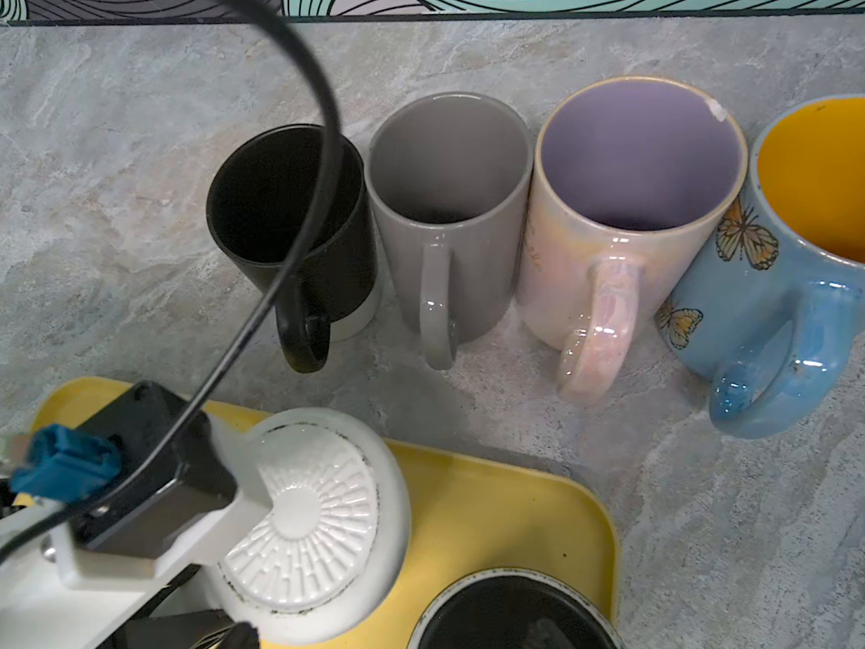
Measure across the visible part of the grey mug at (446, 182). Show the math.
Actual size ≈ 12.3 cm
Edge pixels: (421, 347), (460, 93)
Apparent size = √((460 - 421)² + (347 - 93)²) = 257 px
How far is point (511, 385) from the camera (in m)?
0.299
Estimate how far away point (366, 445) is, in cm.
20.4
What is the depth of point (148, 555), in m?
0.124
